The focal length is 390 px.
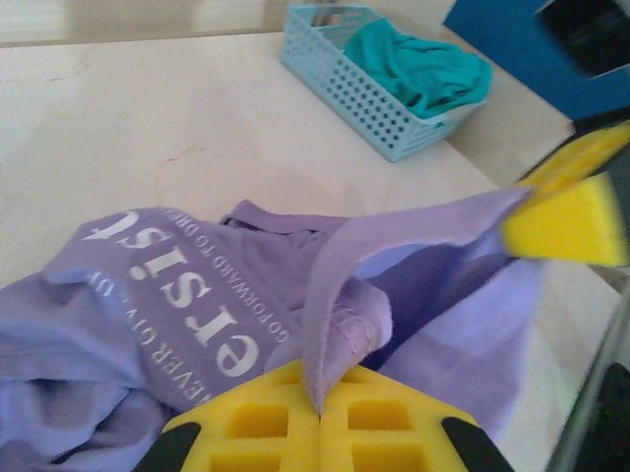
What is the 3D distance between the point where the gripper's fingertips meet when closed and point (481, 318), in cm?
8.8

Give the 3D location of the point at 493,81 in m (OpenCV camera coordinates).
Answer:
(0.289, -0.251, 0.624)

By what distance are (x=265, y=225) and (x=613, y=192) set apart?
30.6 cm

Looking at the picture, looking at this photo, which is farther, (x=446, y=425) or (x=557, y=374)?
(x=557, y=374)

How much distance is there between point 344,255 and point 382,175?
1.538 feet

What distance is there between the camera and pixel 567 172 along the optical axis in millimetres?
156

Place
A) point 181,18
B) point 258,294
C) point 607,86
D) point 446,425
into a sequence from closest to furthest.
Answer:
point 446,425, point 258,294, point 607,86, point 181,18

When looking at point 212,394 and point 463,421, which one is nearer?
point 463,421

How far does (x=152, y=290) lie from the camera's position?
0.25 meters

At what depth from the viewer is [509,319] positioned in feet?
0.51

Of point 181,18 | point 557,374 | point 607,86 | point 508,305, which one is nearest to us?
point 508,305

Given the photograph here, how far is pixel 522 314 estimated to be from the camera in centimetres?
15.7

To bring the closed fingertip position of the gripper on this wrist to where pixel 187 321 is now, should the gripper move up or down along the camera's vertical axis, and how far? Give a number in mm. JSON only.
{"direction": "down", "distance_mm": 23}

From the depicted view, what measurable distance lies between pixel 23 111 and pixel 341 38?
51.9 centimetres

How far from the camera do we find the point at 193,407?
0.24 m

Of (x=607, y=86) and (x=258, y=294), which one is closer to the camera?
(x=258, y=294)

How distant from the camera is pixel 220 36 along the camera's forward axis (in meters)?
0.62

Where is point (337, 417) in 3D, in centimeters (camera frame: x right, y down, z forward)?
(0.4, 3.1, 6.5)

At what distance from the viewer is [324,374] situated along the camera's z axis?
0.07m

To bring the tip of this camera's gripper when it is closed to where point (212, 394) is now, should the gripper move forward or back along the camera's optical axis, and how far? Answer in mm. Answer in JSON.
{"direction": "forward", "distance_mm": 148}

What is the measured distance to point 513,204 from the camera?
0.17m

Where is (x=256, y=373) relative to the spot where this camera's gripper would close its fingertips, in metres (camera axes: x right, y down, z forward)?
(-0.043, 0.061, 0.176)

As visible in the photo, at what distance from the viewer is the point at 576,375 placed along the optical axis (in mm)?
436

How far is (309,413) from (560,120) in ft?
2.20

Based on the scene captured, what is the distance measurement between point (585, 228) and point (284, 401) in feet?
0.43

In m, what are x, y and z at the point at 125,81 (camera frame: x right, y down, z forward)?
(-0.237, -0.193, 0.478)

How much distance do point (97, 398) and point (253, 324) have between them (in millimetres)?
107
